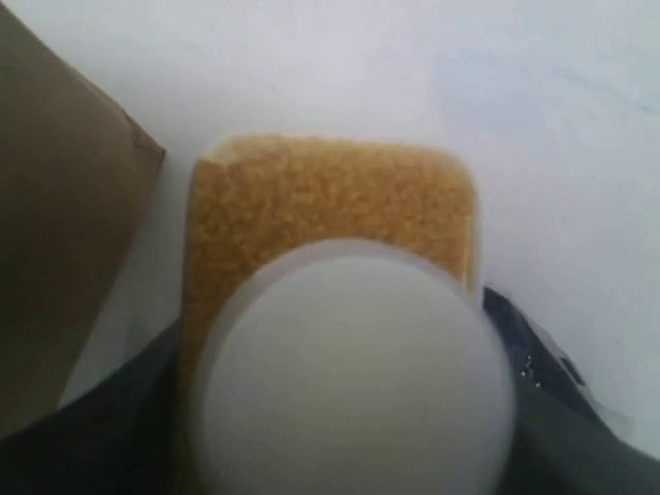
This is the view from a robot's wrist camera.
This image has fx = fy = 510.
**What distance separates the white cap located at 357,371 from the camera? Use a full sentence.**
In camera coordinates, the white cap located at 357,371 has a depth of 65 mm.

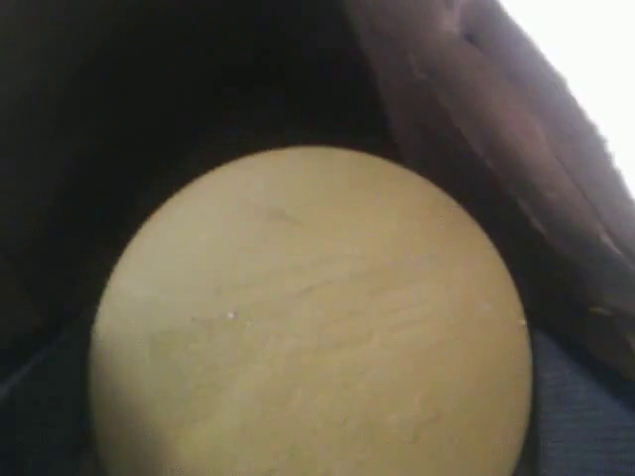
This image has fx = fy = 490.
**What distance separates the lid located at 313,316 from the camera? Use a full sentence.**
In camera coordinates, the lid located at 313,316 has a depth of 73 mm.

